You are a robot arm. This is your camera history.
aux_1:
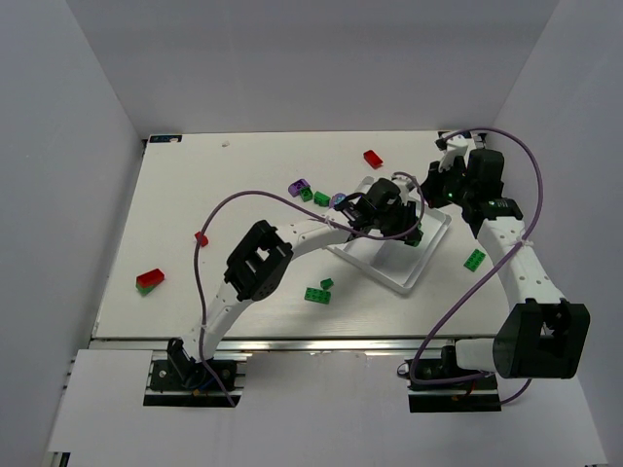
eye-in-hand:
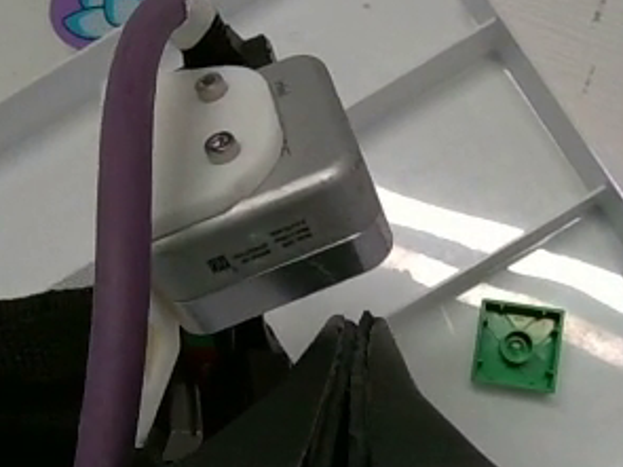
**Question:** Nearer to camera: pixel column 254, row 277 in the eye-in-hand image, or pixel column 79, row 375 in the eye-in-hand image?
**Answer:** pixel column 254, row 277 in the eye-in-hand image

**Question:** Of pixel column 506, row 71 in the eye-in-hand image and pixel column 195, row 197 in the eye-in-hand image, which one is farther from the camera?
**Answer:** pixel column 506, row 71 in the eye-in-hand image

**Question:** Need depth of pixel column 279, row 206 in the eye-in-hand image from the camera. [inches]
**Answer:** 5.7 inches

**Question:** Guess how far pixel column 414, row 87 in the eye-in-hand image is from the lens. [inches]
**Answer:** 13.7 inches

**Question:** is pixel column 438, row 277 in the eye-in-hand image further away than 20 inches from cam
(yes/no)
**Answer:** no

